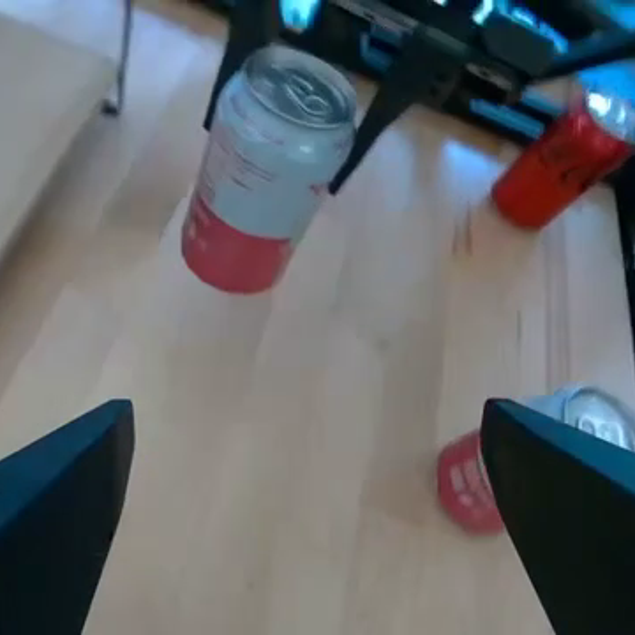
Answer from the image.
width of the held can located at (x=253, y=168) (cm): 6.4
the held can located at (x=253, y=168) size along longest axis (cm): 13.5
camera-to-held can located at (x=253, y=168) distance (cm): 26.8
